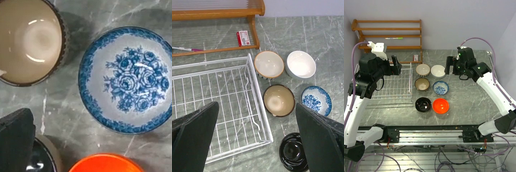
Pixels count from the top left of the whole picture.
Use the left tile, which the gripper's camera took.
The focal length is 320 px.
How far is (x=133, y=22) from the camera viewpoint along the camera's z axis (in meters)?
0.396

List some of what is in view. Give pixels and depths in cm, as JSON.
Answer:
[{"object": "blue-and-white bowl", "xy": [130, 79], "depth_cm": 39.3}]

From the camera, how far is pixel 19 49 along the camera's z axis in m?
0.439

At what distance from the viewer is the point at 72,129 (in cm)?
43.9

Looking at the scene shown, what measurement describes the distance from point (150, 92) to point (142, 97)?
0.039ft

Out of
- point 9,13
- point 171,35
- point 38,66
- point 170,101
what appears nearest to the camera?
point 170,101

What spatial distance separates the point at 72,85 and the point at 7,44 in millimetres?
98

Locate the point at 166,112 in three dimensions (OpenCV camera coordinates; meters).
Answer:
(0.088, 0.030, 0.339)

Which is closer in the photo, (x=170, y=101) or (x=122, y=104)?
(x=170, y=101)

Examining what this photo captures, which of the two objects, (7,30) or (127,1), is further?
(7,30)

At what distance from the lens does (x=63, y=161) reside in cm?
44.8

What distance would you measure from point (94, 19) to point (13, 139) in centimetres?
30.7

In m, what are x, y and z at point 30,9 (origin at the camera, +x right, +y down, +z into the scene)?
(-0.069, -0.097, 0.411)

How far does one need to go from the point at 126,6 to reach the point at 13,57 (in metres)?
0.161

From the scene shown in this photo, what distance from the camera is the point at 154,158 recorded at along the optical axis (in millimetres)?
399

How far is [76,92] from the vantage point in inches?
17.02

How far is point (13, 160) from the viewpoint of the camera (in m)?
0.130

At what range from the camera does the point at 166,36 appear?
38.2 centimetres
